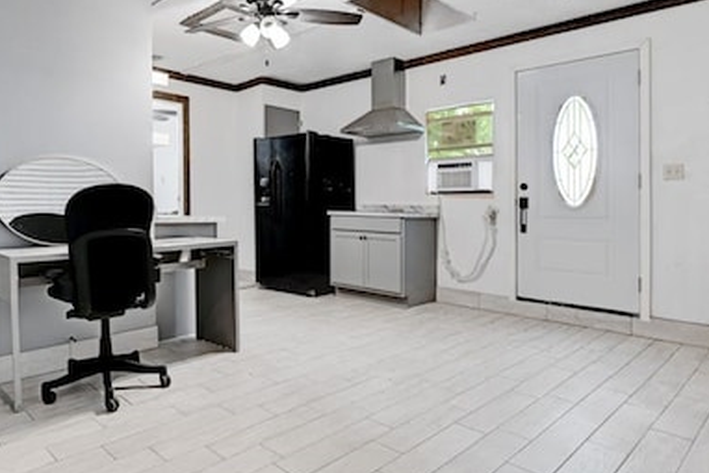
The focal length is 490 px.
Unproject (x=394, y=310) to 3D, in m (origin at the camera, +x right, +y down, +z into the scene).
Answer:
(0.33, 0.69, 4.80)

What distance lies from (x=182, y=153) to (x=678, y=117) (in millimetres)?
4683

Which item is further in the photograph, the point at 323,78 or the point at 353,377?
the point at 323,78

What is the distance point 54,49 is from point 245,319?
2.57 metres

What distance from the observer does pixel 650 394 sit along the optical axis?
9.75 ft

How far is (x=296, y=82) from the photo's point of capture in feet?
20.4

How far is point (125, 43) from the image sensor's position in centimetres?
298

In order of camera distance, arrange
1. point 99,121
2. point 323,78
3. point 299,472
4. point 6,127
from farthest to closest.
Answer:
point 323,78 → point 99,121 → point 6,127 → point 299,472

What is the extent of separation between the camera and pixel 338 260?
17.7 ft

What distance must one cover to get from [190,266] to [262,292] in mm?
2562

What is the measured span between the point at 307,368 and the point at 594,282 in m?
2.67

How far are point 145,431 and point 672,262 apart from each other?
3.90 meters

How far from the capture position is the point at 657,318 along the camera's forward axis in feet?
13.8

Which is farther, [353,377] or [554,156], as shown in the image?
[554,156]

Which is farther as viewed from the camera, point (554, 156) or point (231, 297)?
point (554, 156)

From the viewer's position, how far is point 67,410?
225cm

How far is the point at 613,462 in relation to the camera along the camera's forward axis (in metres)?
2.16

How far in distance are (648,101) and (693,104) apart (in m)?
0.27

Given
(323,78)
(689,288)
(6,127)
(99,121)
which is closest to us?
(6,127)

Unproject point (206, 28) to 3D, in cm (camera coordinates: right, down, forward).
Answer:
(-103, -144, 321)

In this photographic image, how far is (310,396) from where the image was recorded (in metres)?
2.61

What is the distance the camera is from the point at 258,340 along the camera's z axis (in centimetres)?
360

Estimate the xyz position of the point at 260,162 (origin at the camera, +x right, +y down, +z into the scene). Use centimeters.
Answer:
(-115, -89, 571)
